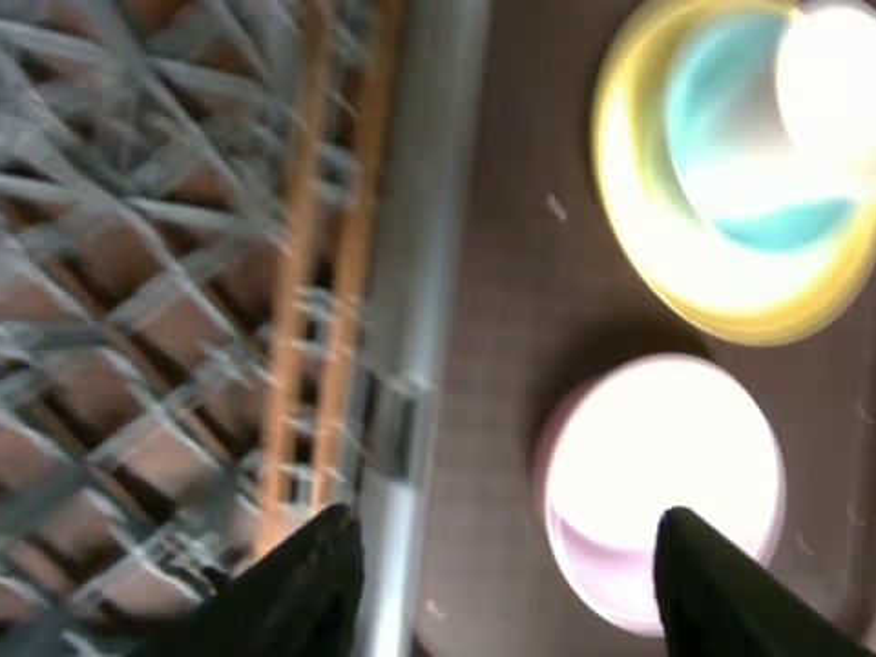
### What horizontal direction, left or right, takes the yellow plate located at [761, 298] to the brown tray located at [559, 316] in this picture?
left

### Hey, if I nudge the gripper 40 cm forward, are the fingertips going to end up past the brown tray located at [559, 316]? (yes/no)
Yes.

